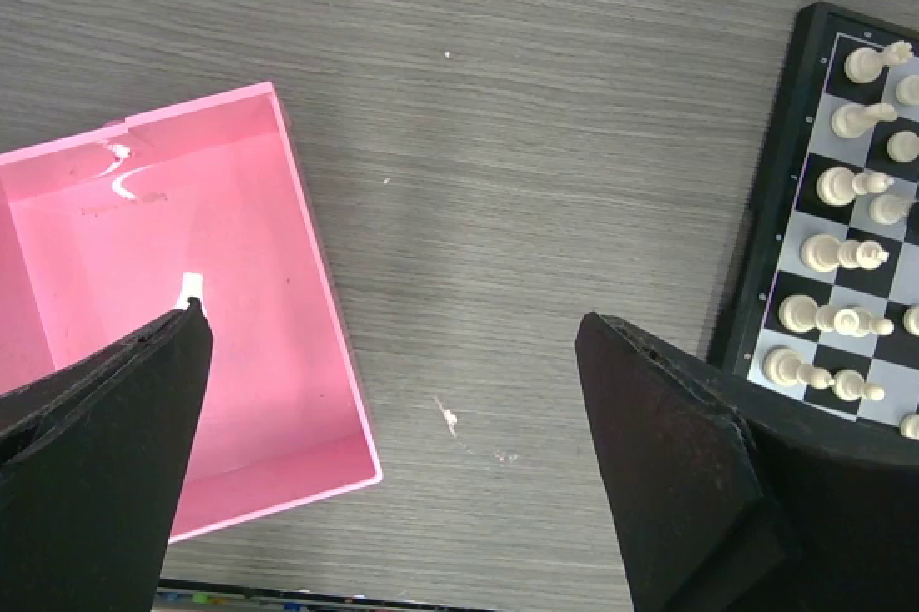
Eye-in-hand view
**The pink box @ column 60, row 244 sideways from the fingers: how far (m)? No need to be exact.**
For the pink box @ column 60, row 244: 0.17 m to the left.

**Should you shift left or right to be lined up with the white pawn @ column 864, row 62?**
Right, I think.

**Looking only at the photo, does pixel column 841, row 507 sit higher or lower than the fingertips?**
In the photo, pixel column 841, row 507 appears lower than the fingertips.

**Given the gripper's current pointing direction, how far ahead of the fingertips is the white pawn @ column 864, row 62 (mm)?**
Close to 201 mm.

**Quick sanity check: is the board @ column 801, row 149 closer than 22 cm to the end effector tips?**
No.

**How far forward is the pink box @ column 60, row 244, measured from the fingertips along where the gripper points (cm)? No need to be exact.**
Still 13 cm.

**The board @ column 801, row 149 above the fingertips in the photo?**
Yes.

